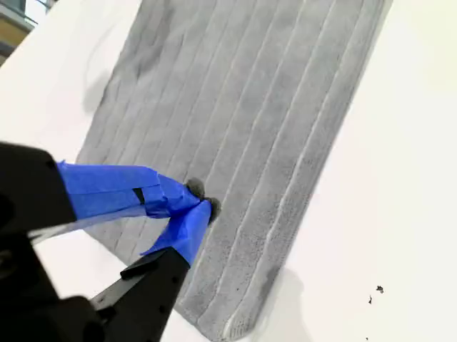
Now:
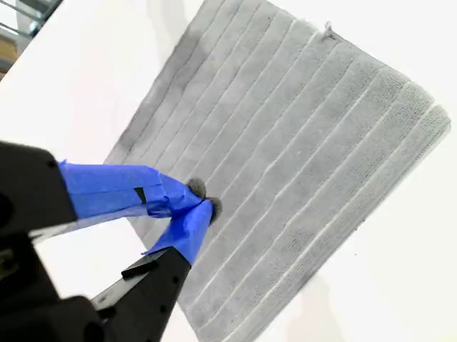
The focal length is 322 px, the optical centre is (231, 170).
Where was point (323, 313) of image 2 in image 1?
out of view
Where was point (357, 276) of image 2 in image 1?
out of view
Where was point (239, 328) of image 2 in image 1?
out of view
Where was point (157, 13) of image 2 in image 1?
out of view
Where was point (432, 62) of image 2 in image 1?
out of view
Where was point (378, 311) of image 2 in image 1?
out of view
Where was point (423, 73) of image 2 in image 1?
out of view
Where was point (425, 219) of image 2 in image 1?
out of view
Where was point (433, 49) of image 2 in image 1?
out of view
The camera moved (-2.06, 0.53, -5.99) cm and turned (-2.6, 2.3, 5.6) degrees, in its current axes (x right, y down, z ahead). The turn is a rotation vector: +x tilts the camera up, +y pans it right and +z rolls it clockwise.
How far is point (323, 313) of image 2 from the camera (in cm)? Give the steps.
In image 1: out of view, so can't triangulate
Depth by eye ~ 23.7 cm
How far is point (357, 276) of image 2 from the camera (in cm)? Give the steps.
In image 1: out of view, so can't triangulate
Depth by eye ~ 23.0 cm
